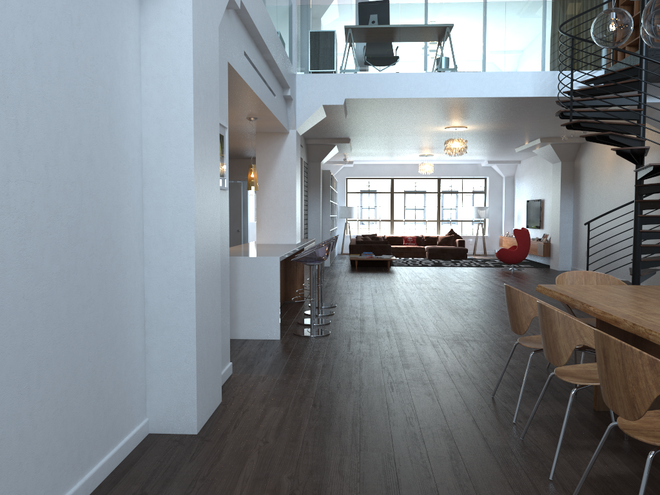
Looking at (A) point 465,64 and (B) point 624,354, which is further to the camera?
(A) point 465,64

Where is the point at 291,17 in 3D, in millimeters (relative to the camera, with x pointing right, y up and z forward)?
(-552, 3315, 8223)

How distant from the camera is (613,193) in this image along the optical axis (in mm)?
11190

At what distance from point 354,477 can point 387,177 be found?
16.8 meters

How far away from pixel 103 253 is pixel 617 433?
10.1 feet

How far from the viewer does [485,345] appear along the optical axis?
5.69 metres

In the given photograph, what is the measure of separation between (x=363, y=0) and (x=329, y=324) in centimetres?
717

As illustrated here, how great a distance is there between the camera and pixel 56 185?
2.36 meters

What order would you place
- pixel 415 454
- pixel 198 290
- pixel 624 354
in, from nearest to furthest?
pixel 624 354 → pixel 415 454 → pixel 198 290

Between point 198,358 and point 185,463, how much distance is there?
618 millimetres

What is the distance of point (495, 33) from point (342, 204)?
36.7 feet

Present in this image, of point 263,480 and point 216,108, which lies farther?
point 216,108

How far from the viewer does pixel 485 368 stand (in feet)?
15.8

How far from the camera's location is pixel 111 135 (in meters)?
2.87

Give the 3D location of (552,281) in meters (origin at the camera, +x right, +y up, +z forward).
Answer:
(4.38, -0.67, 11.24)

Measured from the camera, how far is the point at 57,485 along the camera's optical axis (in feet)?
7.80

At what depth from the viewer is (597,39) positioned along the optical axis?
3.56 meters

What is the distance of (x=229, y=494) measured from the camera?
8.65ft

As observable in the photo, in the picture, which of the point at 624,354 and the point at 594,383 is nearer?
the point at 624,354

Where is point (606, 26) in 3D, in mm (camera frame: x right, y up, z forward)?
(1680, 1344, 3469)

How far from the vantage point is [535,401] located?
13.0ft

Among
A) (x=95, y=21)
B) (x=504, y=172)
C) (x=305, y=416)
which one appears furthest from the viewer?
(x=504, y=172)

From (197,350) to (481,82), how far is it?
6418 millimetres
